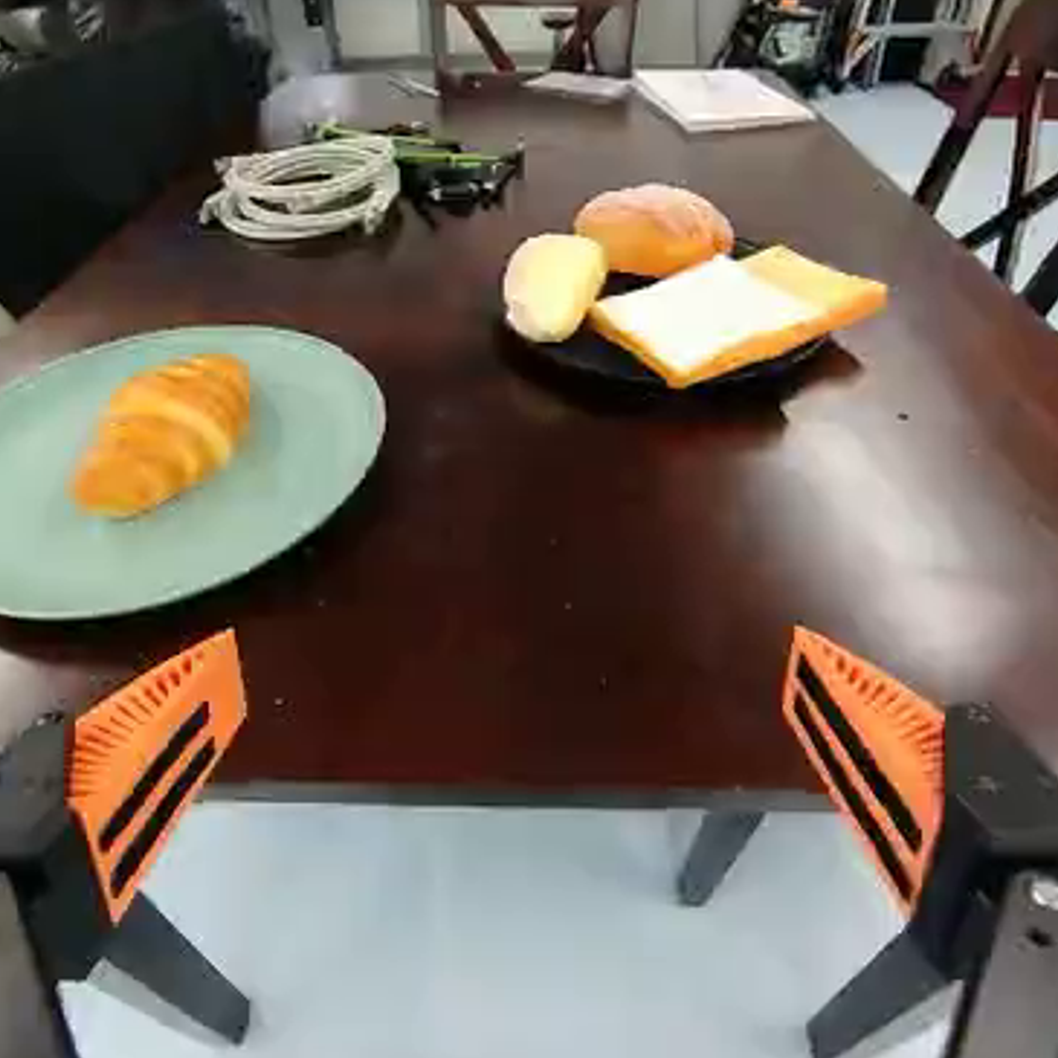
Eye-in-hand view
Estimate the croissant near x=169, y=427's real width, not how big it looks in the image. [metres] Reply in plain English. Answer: Edge to edge, the croissant near x=169, y=427 spans 0.068 m.
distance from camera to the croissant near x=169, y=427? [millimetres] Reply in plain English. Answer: The range from the camera to the croissant near x=169, y=427 is 373 mm.
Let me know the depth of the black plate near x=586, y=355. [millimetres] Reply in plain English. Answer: The range from the camera to the black plate near x=586, y=355 is 476 mm.
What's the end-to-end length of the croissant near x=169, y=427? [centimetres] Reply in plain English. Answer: In the real world, the longest dimension of the croissant near x=169, y=427 is about 11.1 cm.
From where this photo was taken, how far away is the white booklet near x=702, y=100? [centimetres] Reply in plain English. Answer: Along the camera's viewing axis, the white booklet near x=702, y=100 is 95.9 cm out.
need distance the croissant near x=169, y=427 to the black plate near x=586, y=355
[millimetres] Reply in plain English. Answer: A straight line from the croissant near x=169, y=427 to the black plate near x=586, y=355 would be 266 mm long.
